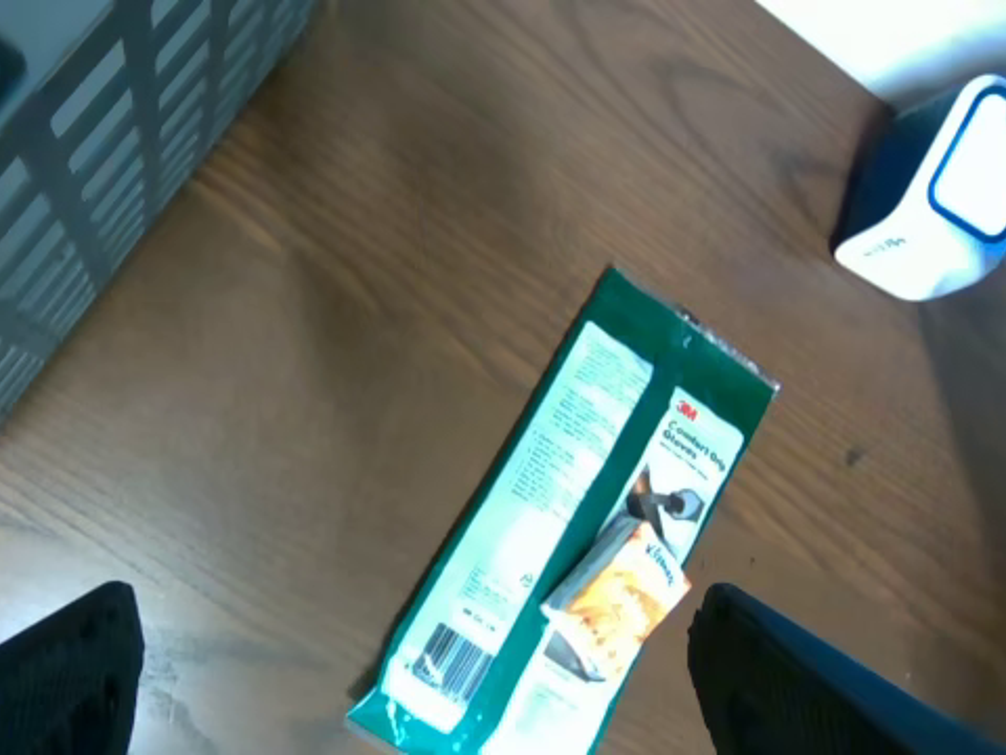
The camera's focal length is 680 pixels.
If sunlight bounced off a mirror at the barcode and landed on the package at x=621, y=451, which way in the frame would the reflected light travel, left or right?
Right

Reading the picture as a north-up map, is the package further north than the barcode?
Yes

With the camera looking straight north, which compass direction, east or west, leads from the package toward the barcode?
West

